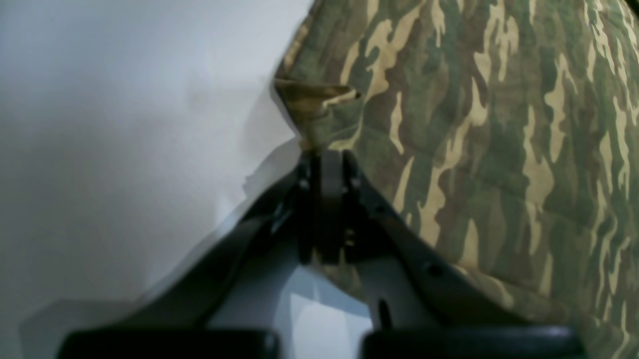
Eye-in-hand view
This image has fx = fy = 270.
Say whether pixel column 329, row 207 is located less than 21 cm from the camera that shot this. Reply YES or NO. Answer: YES
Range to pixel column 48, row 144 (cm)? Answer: 12 cm, roughly.
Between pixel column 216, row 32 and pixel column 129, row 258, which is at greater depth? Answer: It's pixel column 216, row 32.
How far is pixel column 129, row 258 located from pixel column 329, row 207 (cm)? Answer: The distance is about 10 cm.
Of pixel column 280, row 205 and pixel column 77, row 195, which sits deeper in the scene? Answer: The farther one is pixel column 77, row 195.
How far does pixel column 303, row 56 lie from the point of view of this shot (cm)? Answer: Its depth is about 16 cm.
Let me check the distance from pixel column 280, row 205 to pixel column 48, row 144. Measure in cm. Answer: Roughly 12 cm in a straight line.
